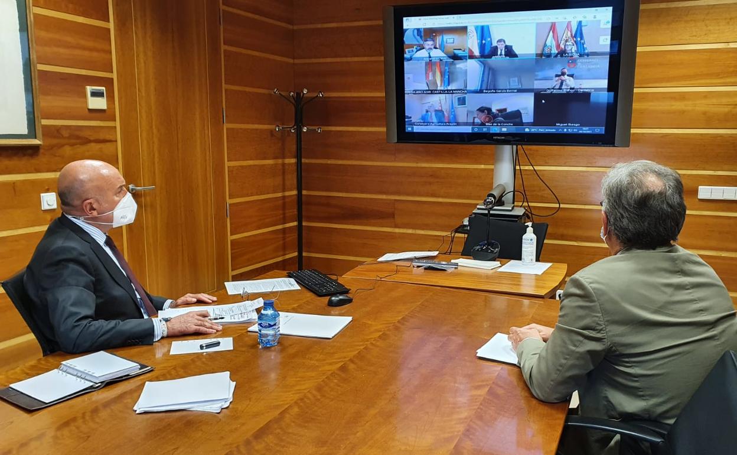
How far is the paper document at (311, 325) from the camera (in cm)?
215.6
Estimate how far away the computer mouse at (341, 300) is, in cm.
241.6
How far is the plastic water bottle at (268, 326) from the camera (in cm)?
195.8
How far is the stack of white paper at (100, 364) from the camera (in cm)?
175.0
